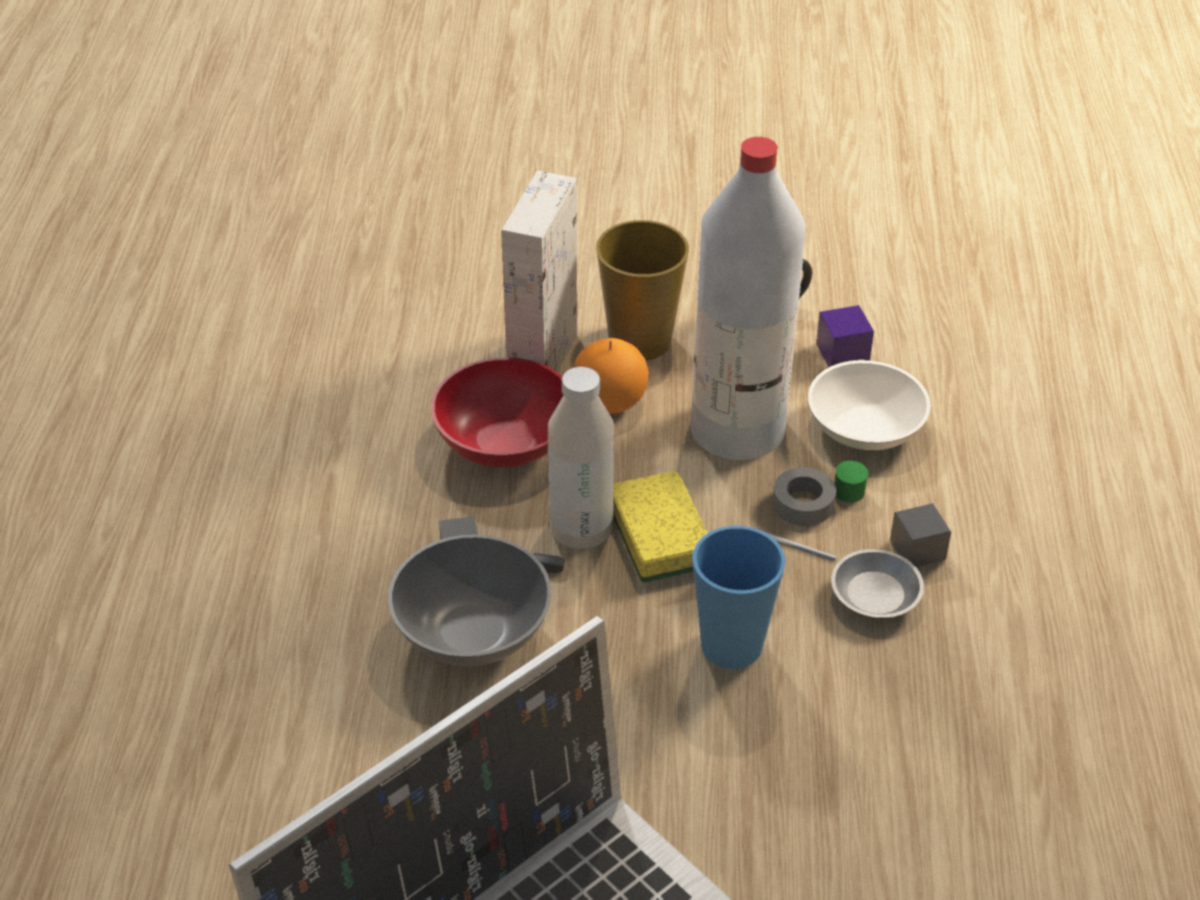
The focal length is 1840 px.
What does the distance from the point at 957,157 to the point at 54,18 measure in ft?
3.589

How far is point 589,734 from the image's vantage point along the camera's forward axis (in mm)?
1329

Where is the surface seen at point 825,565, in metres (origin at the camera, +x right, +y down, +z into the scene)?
(0.194, 0.099, 1.588)

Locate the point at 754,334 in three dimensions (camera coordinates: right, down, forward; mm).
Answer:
(132, -99, 1580)

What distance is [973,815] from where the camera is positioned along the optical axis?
55.16 inches

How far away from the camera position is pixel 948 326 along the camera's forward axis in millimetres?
1822

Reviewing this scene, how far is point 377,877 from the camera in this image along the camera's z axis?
123.3cm

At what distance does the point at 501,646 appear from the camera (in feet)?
4.967

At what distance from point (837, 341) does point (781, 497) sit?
0.204 metres

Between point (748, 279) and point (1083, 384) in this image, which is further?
point (1083, 384)

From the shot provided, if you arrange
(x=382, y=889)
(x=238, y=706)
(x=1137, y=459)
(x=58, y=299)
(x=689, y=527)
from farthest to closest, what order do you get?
(x=58, y=299) → (x=1137, y=459) → (x=689, y=527) → (x=238, y=706) → (x=382, y=889)

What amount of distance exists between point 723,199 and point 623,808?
0.505 metres

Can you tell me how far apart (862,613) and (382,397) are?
0.509 meters

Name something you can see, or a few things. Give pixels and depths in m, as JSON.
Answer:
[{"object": "bowl", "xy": [877, 583], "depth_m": 1.567}]

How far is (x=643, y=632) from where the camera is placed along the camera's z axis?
1532mm

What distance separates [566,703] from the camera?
1.293 meters

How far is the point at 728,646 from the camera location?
1.481 m

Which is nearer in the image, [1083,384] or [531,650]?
[531,650]
